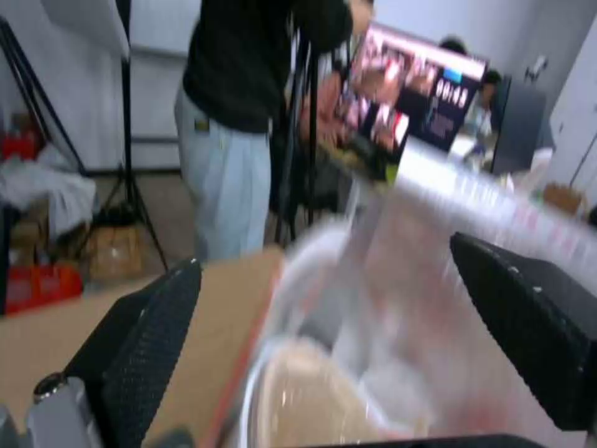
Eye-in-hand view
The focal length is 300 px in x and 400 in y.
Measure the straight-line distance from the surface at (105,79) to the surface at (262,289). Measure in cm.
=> 257 cm
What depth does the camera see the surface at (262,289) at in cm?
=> 61 cm
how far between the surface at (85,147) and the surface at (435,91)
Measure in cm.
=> 268 cm
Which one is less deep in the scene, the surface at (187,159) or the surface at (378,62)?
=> the surface at (187,159)
